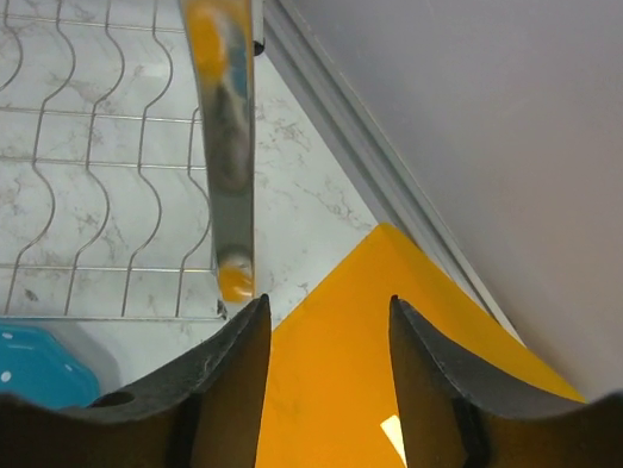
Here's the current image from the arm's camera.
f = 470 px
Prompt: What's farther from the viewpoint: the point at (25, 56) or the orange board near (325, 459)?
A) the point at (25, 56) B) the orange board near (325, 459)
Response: A

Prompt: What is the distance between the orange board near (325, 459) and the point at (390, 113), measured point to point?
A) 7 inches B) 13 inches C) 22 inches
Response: B

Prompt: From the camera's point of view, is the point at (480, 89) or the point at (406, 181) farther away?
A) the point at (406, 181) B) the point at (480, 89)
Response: A

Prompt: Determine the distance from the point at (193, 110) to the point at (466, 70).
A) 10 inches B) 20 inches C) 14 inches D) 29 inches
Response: A

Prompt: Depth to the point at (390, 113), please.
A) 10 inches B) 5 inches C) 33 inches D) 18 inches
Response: D

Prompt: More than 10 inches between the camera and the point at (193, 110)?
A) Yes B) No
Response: A

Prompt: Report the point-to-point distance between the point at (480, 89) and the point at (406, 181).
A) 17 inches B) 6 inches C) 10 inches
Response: B

